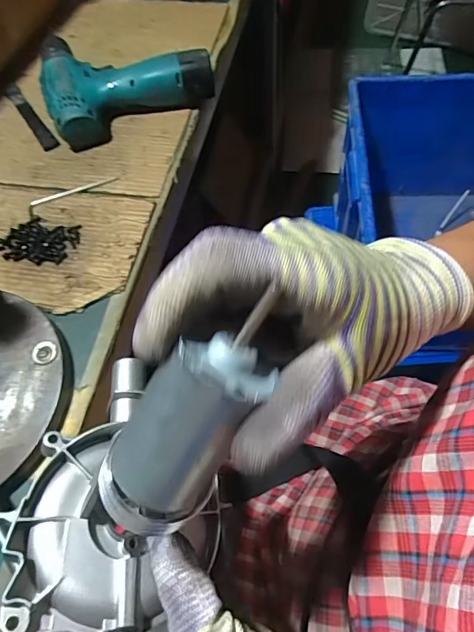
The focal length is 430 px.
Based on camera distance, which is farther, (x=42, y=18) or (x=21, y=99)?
(x=42, y=18)

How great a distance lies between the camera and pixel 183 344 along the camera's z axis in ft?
0.49

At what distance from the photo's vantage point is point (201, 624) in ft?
0.65

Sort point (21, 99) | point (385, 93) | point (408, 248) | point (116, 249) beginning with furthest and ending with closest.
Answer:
point (385, 93) > point (21, 99) > point (116, 249) > point (408, 248)

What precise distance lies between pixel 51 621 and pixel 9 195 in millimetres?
425

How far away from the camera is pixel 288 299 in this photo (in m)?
0.15

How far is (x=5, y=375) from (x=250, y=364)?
280mm

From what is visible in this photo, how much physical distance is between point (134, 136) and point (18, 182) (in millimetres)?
141

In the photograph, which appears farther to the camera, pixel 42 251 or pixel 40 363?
pixel 42 251

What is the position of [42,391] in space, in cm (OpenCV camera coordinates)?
(-15.5, 6.0, 34.8)

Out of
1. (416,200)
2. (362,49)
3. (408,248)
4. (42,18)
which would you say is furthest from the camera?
(362,49)

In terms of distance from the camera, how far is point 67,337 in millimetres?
388

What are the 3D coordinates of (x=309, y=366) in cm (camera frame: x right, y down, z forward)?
(2.8, 1.9, 16.5)

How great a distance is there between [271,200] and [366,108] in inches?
26.44

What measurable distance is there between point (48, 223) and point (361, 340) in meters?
0.40

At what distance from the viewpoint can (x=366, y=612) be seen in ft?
0.71

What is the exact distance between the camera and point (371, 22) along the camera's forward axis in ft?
5.88

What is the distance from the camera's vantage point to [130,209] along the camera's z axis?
1.511 ft

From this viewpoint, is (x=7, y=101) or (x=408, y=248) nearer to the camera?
(x=408, y=248)

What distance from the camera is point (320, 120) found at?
58.78 inches

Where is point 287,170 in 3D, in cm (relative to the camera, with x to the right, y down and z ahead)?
(17.0, -49.0, 144.5)

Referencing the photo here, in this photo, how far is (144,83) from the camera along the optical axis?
1.672ft

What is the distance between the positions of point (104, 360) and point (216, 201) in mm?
1066
